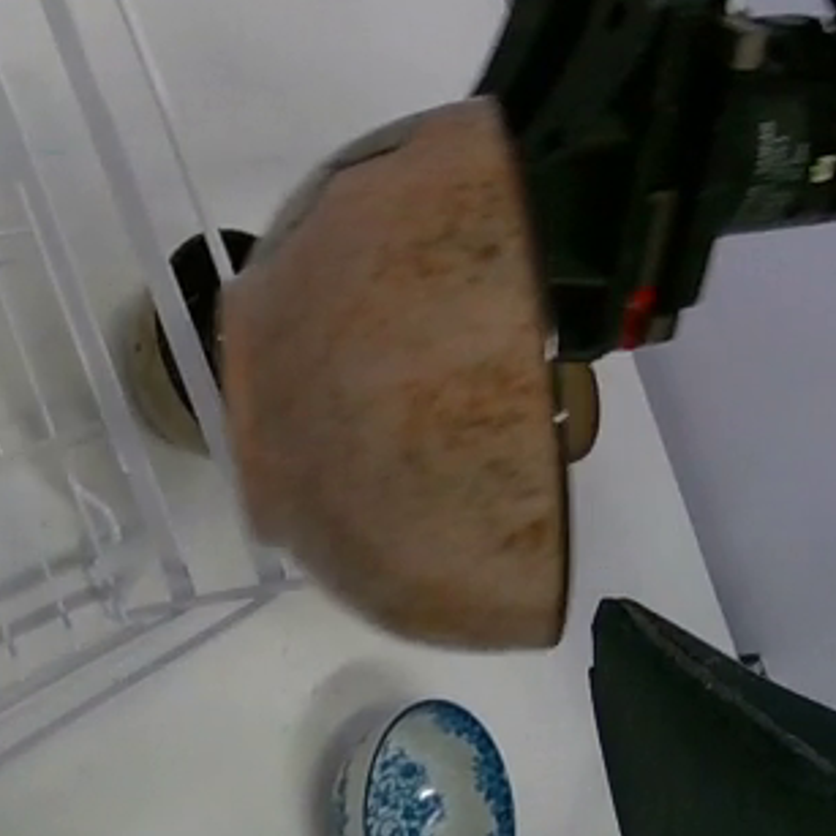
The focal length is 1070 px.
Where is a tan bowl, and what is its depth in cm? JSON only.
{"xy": [388, 374], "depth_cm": 20.2}
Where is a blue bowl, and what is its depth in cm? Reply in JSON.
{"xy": [423, 815], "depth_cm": 57.6}
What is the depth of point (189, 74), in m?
0.586
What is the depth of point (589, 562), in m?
0.789
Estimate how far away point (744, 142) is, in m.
0.274
